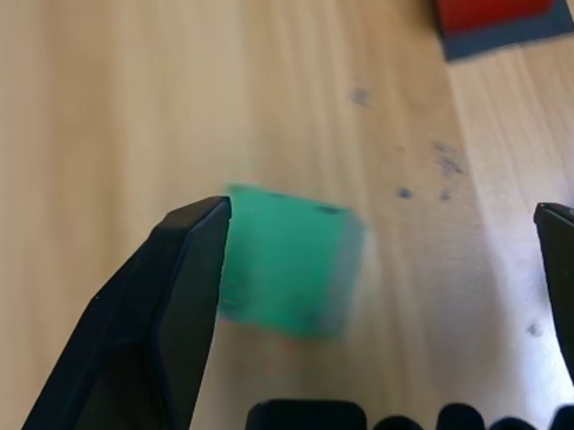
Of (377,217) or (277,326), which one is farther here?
(377,217)

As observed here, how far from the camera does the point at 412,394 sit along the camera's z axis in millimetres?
180

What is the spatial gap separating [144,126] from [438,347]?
0.485 ft

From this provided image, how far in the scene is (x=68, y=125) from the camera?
247 mm

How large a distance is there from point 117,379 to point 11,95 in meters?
0.225

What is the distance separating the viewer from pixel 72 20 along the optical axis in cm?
26.1

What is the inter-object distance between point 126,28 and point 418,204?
0.154 meters

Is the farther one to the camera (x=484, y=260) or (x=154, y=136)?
(x=154, y=136)

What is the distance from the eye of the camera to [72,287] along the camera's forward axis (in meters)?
0.228

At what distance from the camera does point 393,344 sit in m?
0.185

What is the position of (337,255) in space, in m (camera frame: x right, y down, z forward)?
(0.015, 0.012, 0.159)

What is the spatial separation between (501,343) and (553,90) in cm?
9.2

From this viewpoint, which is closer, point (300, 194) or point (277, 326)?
point (277, 326)

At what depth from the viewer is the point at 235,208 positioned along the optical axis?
169 mm

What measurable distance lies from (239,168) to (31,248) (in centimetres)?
9.5

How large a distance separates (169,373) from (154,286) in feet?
0.043

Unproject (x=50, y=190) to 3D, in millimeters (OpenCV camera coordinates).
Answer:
(-99, -10, 242)

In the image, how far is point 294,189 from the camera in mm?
209

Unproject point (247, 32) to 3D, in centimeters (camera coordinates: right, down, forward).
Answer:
(-1.6, -7.7, 23.1)

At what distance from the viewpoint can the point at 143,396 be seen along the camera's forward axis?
8.3 centimetres

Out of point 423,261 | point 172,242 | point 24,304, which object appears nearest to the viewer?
point 172,242

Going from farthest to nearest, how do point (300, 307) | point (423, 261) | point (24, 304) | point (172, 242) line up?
1. point (24, 304)
2. point (423, 261)
3. point (300, 307)
4. point (172, 242)

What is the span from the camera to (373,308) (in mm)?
190
